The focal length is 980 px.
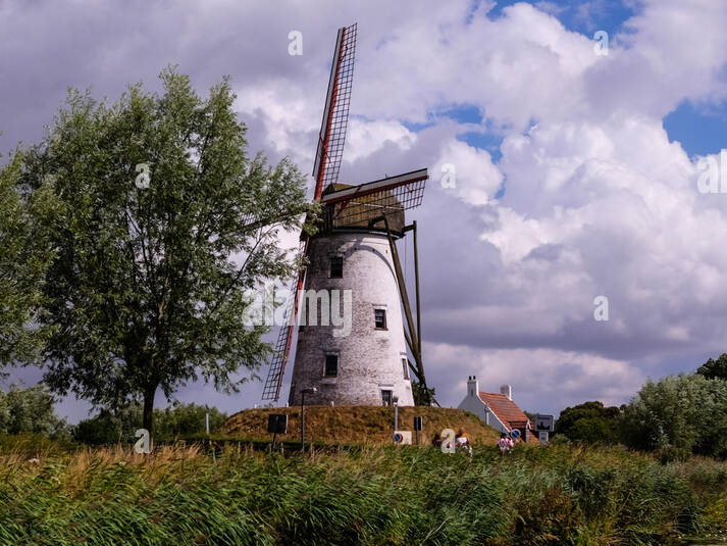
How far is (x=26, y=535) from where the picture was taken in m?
9.95

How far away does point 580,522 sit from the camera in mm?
22845

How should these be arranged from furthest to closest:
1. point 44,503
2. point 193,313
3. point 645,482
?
point 193,313
point 645,482
point 44,503

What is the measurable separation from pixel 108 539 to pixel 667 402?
173ft

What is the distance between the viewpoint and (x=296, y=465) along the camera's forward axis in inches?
661

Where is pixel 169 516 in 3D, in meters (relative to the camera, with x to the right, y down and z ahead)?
(-2.47, 3.10, 12.23)

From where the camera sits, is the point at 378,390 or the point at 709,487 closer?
the point at 709,487

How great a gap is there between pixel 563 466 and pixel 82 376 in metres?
16.4

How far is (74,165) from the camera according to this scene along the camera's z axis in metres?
31.8

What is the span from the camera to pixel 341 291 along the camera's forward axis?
47.0m

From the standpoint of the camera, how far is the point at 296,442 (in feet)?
121

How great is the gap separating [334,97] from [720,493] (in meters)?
26.0

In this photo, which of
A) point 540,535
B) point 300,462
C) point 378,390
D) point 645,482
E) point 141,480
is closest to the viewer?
point 141,480

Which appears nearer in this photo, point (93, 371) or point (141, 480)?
point (141, 480)

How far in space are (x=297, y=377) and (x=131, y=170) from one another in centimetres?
1891

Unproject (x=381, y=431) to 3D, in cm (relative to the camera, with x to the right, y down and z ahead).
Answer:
(82, 708, 4381)

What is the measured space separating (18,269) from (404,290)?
976 inches

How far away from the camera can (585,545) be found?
22.3 metres

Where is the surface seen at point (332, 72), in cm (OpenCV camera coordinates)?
(-157, -984, 4975)

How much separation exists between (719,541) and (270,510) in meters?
18.4

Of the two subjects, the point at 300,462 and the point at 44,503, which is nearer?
the point at 44,503

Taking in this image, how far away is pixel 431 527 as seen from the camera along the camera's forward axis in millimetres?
17703

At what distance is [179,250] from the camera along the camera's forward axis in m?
31.8
